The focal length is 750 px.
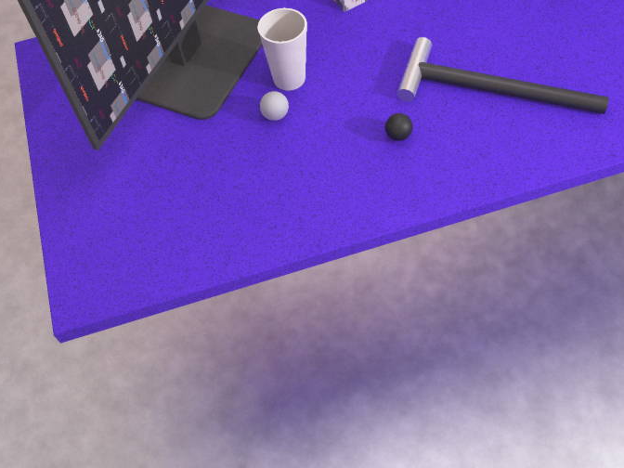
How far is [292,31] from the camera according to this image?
1.130 metres

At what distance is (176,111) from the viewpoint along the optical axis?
45.38 inches

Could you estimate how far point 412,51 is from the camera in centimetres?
116.2

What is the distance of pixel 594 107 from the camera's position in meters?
1.085

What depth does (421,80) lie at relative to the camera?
1158mm

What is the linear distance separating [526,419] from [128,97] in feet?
3.284

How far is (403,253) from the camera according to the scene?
5.691 ft

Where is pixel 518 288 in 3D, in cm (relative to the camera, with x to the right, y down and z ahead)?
(45.6, 12.0, 167.0)

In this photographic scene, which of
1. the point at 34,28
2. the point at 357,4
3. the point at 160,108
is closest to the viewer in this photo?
the point at 34,28

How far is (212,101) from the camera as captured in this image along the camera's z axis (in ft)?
3.778

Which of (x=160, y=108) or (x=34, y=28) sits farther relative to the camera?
(x=160, y=108)

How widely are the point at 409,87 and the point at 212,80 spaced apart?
307mm

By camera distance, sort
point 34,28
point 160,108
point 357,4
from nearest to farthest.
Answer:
point 34,28
point 160,108
point 357,4

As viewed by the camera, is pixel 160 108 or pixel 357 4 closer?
pixel 160 108

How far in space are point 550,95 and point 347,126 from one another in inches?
11.67

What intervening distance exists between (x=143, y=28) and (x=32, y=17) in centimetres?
22.1

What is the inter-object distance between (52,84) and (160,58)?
0.223 meters

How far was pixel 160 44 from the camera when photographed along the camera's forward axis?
108.7 cm

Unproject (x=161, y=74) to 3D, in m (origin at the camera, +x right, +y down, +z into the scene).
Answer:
(-0.238, -0.251, 1.188)

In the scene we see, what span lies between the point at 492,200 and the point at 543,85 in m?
0.204

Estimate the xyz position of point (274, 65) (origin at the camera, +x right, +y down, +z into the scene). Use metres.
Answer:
(-0.056, -0.250, 1.119)

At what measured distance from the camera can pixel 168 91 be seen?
116.9 centimetres
